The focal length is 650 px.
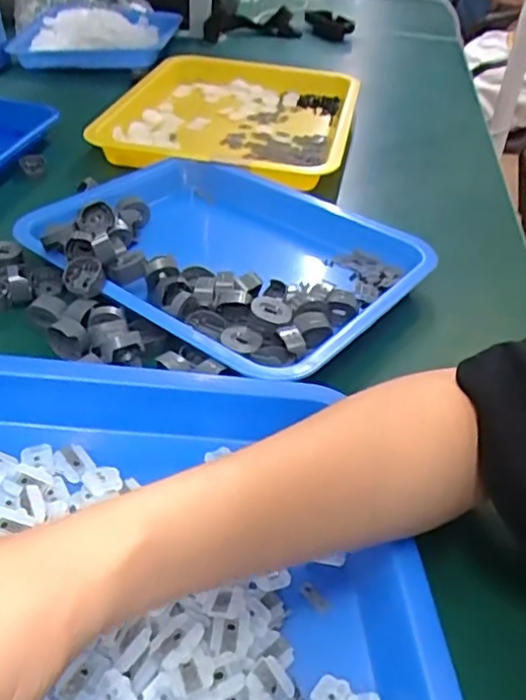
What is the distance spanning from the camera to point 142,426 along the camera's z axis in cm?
36.0

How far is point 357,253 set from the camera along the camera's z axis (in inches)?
21.37

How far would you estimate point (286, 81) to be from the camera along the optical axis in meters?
0.90

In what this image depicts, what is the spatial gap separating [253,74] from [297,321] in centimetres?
58.3

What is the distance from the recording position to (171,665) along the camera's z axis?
253 millimetres

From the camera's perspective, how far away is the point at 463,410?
0.28 m

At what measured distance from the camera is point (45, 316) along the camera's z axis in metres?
0.44

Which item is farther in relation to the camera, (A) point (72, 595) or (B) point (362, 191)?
(B) point (362, 191)

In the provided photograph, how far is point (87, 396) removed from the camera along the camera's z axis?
349 mm

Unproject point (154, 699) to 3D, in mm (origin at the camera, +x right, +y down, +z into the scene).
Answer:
(-42, 135, 253)

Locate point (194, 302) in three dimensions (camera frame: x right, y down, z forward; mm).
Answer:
(-48, -33, 451)

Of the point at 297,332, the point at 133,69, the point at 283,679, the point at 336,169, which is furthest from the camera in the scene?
the point at 133,69

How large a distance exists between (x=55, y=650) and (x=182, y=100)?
77.6 cm

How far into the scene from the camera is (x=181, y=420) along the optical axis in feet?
1.19

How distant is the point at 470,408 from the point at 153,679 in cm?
17.1

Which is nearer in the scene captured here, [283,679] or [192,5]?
[283,679]

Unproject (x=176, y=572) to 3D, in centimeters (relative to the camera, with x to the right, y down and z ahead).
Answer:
(-2.8, 7.3, 21.4)

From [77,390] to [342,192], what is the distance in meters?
0.40

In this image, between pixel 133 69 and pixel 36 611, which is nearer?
pixel 36 611

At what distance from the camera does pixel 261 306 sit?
0.44m

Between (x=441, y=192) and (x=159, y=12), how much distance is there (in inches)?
27.87

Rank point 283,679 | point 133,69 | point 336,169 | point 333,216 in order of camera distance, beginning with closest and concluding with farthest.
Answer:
point 283,679, point 333,216, point 336,169, point 133,69

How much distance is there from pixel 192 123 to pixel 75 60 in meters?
0.25
